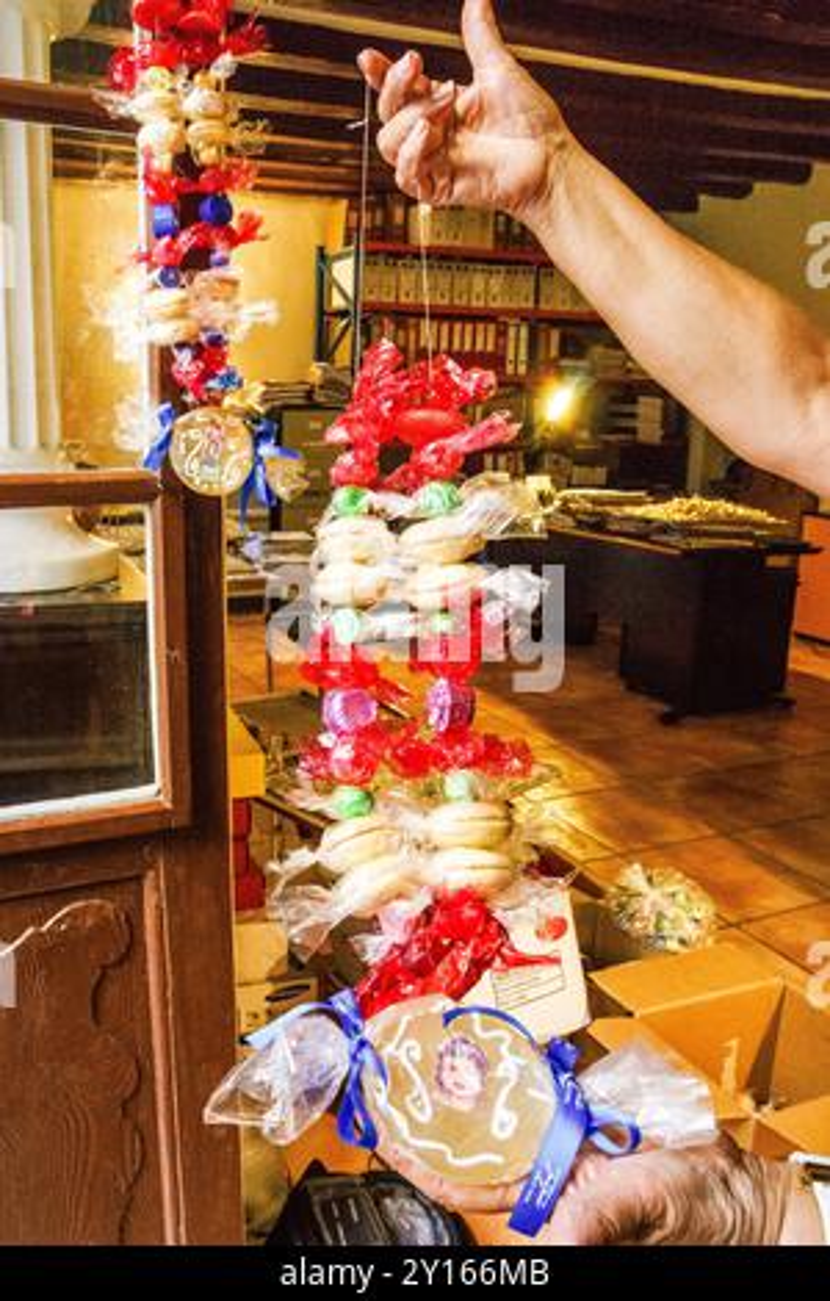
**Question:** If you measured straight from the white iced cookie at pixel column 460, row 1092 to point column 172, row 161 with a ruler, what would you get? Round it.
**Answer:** About 49 cm.

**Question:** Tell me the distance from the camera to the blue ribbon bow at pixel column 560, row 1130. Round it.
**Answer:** Approximately 83 cm.

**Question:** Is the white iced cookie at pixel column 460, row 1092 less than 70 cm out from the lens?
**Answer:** no

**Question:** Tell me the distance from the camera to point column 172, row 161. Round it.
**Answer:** Approximately 85 cm.

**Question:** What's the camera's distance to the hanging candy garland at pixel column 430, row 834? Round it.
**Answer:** The hanging candy garland at pixel column 430, row 834 sits about 85 cm away.

